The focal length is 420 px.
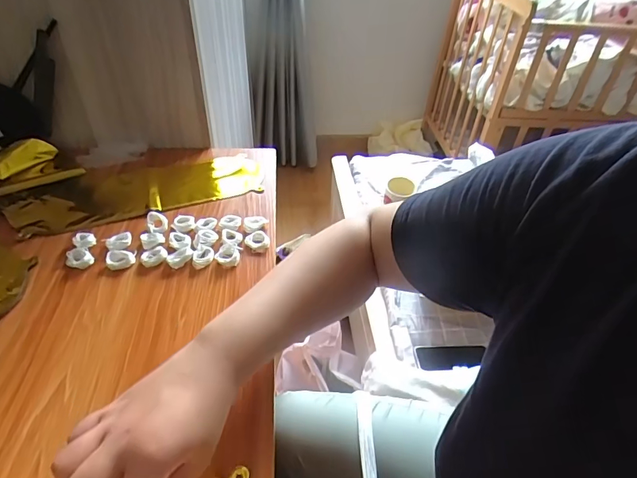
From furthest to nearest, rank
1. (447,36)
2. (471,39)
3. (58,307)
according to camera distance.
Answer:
(447,36), (471,39), (58,307)

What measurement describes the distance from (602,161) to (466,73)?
1.485 m

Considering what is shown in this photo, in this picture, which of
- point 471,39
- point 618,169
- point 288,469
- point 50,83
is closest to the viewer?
point 618,169

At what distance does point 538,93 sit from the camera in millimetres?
1328

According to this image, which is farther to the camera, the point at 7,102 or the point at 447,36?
the point at 447,36

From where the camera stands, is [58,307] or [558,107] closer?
[58,307]

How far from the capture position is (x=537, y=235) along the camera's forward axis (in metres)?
0.254

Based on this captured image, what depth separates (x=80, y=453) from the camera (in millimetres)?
265

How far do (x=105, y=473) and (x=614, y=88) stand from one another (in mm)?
1629

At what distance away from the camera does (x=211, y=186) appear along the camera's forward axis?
671 mm

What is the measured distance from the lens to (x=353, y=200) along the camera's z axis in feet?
4.545

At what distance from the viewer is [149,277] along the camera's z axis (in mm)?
499

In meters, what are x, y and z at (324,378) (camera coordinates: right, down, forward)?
(0.013, 0.322, 0.972)

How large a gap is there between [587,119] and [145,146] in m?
1.377

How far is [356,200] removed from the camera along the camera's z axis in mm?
1383

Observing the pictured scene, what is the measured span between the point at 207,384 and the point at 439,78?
1736 mm

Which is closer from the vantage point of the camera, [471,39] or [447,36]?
[471,39]

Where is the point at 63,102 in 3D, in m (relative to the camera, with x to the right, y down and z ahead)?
(-0.405, -0.217, 0.667)

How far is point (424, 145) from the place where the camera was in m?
2.017

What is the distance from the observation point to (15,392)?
0.387m

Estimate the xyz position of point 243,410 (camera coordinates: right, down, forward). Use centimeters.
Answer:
(-6.4, 14.7, 36.0)

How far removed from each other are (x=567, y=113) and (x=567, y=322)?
1408 mm

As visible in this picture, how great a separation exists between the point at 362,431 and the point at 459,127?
1.414 meters
